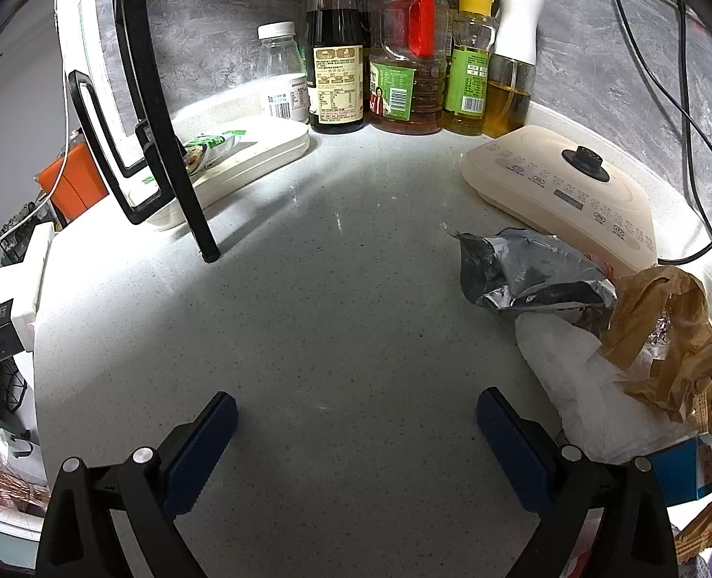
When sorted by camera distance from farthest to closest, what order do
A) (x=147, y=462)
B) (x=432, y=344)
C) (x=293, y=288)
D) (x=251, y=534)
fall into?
1. (x=293, y=288)
2. (x=432, y=344)
3. (x=251, y=534)
4. (x=147, y=462)

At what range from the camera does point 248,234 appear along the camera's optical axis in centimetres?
18.3

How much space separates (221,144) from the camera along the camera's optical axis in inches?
8.78

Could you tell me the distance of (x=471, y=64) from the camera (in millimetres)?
234

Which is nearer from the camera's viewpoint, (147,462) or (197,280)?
(147,462)

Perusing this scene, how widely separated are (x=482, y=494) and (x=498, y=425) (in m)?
0.030

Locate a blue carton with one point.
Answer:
(687,469)

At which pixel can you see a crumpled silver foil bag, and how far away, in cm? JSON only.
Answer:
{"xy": [531, 274], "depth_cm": 11.2}

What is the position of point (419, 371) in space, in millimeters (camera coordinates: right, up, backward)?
(27, -35, -122)

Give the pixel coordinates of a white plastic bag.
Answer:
(595, 387)

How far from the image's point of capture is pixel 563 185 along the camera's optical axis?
0.183 m

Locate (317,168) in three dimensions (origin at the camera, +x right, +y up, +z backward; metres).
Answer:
(-0.032, 0.102, -0.238)

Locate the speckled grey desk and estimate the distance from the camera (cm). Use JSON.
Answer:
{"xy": [307, 324], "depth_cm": 13.9}

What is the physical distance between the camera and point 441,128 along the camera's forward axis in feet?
1.009

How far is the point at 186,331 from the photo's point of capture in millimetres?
137

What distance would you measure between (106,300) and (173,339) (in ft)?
0.263

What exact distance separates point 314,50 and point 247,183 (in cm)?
15.2

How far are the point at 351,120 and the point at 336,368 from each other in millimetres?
265

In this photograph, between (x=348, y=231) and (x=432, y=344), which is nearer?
(x=432, y=344)

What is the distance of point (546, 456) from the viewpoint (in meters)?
0.059

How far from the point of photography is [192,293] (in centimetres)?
15.3
